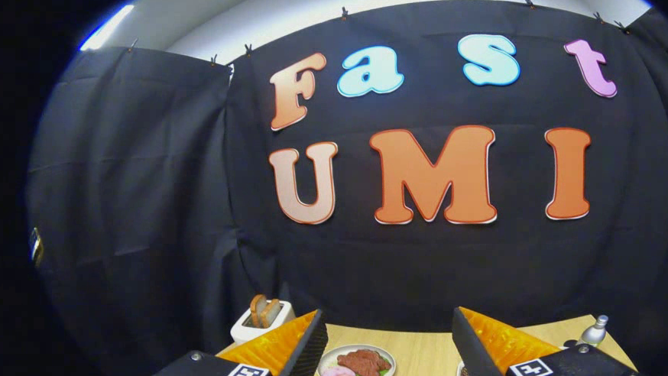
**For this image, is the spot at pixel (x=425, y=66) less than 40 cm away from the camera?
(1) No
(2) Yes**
1

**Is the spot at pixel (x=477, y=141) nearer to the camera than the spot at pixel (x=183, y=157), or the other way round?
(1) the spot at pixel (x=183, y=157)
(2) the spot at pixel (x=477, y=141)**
2

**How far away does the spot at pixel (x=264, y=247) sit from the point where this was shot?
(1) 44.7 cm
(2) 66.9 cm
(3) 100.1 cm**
3

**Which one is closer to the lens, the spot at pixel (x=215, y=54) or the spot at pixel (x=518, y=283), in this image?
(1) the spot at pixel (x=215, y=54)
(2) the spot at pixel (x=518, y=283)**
2

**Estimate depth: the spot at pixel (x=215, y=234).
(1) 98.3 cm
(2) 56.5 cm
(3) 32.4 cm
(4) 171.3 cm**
1

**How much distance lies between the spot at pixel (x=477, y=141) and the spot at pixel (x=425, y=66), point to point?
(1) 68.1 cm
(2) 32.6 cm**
2

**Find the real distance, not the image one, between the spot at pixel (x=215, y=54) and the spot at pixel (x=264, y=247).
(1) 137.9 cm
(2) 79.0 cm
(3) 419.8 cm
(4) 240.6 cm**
1

